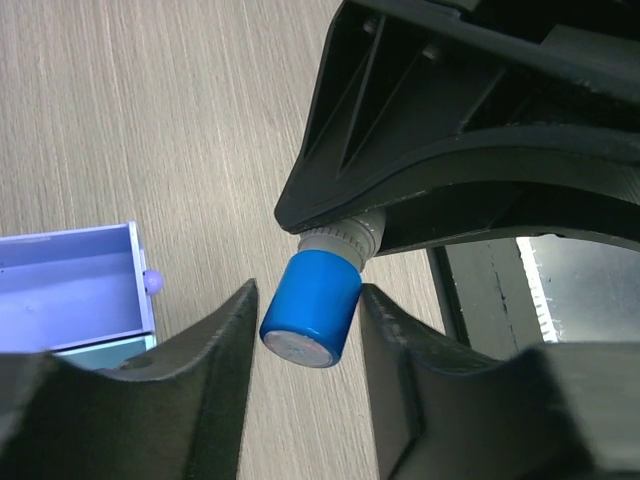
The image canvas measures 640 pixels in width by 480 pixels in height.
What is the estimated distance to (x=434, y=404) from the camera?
0.201 ft

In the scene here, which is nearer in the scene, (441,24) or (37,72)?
(441,24)

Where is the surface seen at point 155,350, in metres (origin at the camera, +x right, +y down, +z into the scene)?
(-0.036, 0.024, 0.085)

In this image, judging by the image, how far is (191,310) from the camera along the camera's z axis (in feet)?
1.098

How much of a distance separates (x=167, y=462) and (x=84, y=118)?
35.4 centimetres

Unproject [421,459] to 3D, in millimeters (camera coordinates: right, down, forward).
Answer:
(19, 41, 74)

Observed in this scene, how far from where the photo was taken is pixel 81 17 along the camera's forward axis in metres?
0.350

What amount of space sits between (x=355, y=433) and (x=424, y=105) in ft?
1.109

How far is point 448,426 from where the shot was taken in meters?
0.059

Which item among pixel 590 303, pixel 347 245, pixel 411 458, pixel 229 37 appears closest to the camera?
pixel 411 458

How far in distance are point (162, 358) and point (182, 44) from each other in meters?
0.383

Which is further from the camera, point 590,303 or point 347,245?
point 590,303

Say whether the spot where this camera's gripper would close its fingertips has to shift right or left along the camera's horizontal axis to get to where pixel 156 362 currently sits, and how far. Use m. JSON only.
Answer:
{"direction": "left", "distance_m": 0.029}

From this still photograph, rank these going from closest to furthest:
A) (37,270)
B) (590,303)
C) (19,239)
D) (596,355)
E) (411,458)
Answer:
(596,355)
(411,458)
(19,239)
(37,270)
(590,303)

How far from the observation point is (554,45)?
0.084m

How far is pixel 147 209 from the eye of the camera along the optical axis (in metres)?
0.338

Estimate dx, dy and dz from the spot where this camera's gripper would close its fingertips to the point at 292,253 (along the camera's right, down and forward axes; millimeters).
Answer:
(-24, -7, 227)

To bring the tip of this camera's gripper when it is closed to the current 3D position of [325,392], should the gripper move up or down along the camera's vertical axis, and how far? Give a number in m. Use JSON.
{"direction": "down", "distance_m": 0.120}

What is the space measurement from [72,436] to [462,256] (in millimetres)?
445

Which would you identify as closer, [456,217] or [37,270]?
[456,217]

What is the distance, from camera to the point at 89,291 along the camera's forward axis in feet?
1.008

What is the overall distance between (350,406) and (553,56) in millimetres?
354

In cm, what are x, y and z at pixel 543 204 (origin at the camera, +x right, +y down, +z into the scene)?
(6.8, -1.2, 11.9)

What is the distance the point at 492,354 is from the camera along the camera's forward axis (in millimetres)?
432

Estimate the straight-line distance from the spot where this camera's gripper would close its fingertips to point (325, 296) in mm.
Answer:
30

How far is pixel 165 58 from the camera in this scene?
370 mm

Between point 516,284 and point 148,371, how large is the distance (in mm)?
473
